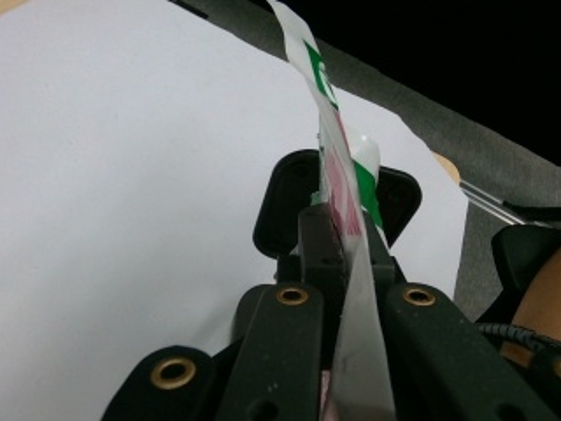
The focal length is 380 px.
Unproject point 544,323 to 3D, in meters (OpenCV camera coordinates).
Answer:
(0.183, 0.078, 0.253)

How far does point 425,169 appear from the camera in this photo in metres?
0.404

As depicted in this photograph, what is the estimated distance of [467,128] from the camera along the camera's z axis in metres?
1.494

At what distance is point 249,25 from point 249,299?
142.1 centimetres

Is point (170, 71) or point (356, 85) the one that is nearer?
point (170, 71)

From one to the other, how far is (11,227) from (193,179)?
5.36 inches

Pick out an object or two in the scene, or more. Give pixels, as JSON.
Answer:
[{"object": "bag", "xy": [347, 218]}]

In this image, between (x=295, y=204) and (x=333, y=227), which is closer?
(x=333, y=227)

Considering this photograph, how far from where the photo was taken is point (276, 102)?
40.9cm

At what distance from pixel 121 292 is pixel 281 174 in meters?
0.170

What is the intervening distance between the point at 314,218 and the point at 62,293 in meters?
0.222

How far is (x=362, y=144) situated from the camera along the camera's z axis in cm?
13.2

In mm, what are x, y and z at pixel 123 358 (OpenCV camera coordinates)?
(-102, 97, 253)

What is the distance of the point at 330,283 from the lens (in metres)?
0.086

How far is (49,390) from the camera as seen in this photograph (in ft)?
0.774

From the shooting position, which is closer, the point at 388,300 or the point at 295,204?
the point at 388,300

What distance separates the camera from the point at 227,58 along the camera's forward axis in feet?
1.400

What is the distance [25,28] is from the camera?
38.1 cm
